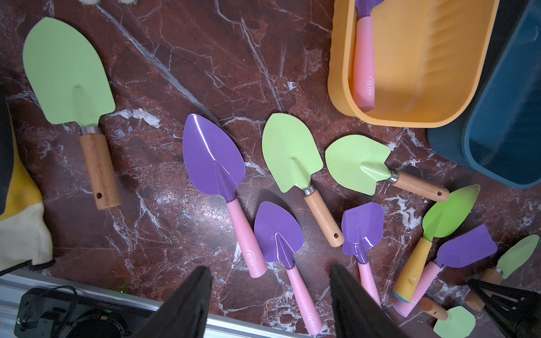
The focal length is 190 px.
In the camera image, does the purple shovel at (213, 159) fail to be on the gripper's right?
yes

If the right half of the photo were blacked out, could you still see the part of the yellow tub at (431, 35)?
no

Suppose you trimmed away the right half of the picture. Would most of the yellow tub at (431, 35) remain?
no

